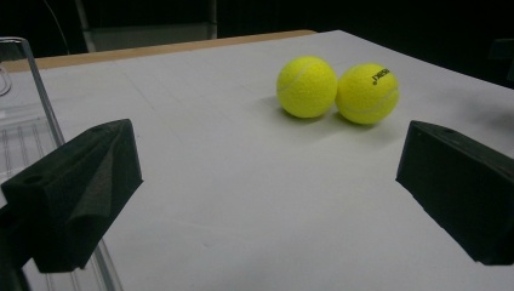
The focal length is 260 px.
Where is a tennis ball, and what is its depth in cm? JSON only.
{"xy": [307, 75], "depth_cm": 26.4}
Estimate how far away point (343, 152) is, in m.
0.26
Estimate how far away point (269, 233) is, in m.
0.18
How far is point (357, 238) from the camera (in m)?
0.18
